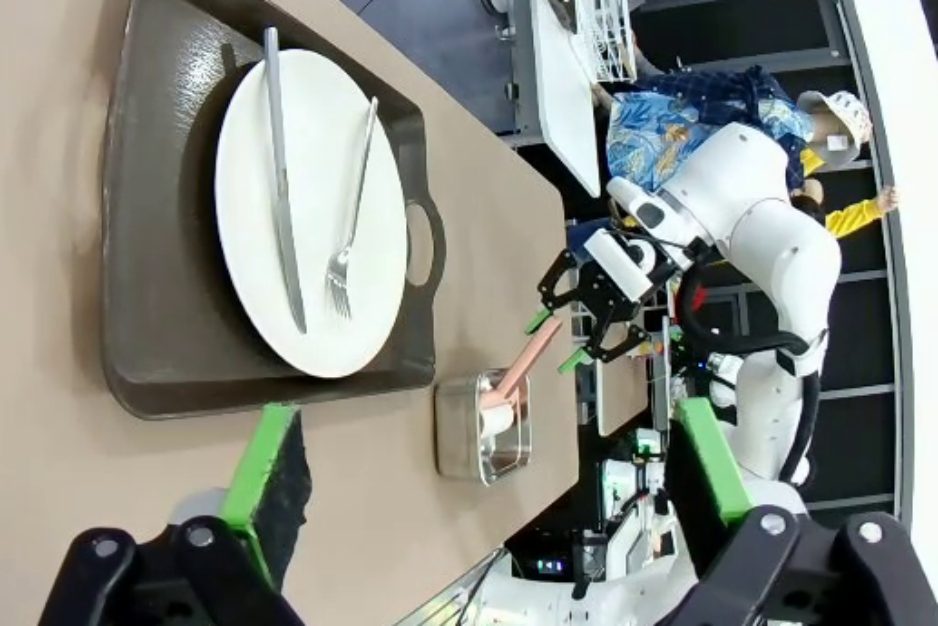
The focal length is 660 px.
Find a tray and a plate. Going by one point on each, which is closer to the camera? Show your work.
Tray: at (184, 352), depth ≈ 37.4 cm
Plate: at (325, 106), depth ≈ 52.5 cm
Compare the depths: 37.4 < 52.5
Answer: tray
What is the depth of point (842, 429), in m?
4.078
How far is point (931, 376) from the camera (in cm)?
356.1
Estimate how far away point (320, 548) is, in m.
0.468
